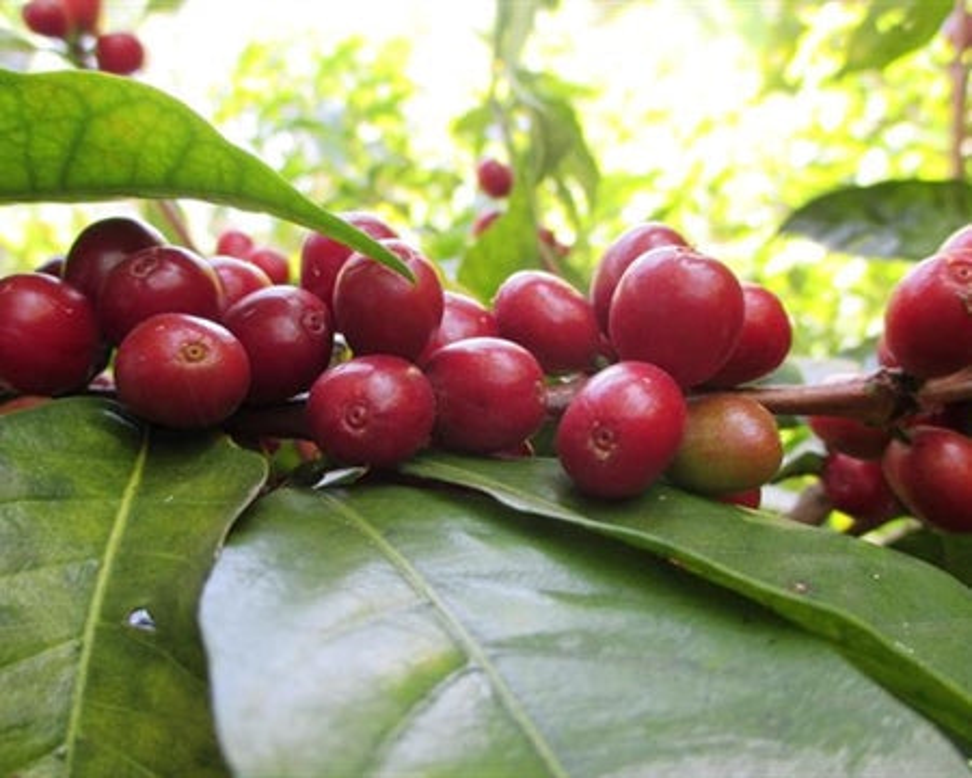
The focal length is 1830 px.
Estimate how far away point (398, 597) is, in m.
0.16
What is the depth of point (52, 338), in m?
0.20
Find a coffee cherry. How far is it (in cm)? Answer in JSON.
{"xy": [677, 314], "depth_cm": 19.5}
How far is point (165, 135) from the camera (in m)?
0.19
